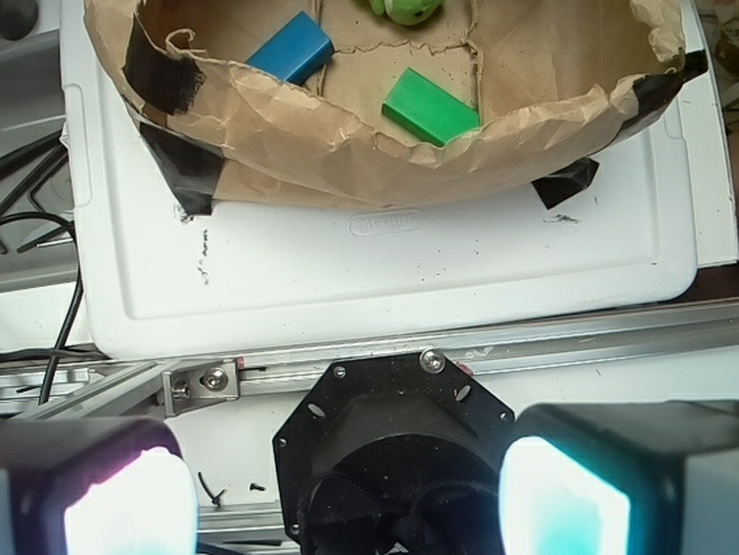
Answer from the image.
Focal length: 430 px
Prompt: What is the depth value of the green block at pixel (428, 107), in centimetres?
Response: 28.5

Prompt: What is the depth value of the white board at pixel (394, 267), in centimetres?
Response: 28.7

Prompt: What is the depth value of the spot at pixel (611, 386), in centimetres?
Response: 28.8

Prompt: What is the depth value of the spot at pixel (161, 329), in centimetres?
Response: 27.3

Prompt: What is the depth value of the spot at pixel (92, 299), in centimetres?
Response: 27.2

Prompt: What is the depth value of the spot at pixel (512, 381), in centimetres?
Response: 28.5

